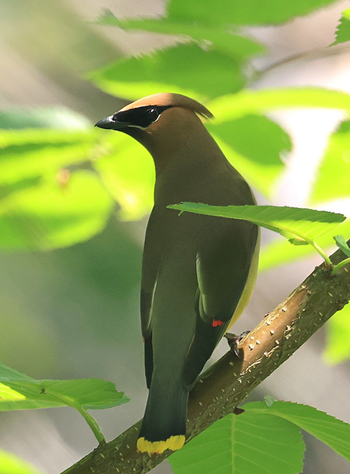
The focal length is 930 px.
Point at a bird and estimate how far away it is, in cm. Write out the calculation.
Pixel: (187, 258)
Opposite edges: (178, 448), (187, 98)
Size in pixels = sqrt((187 - 178)**2 + (448 - 98)**2) = 350 px
True size ~ 16.3 cm
Distance = focal length * true size / size in pixels = 930 * 16.3 / 350 = 43.3 cm
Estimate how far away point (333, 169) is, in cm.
42.3
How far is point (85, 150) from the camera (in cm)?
41.4
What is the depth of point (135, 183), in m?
0.453
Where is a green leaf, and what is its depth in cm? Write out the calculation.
Pixel: (274, 218)
Opposite edges: (167, 206), (342, 221)
Size in pixels = sqrt((342 - 167)**2 + (221 - 206)**2) = 176 px
True size ~ 6.3 cm
Distance = focal length * true size / size in pixels = 930 * 6.3 / 176 = 33.3 cm
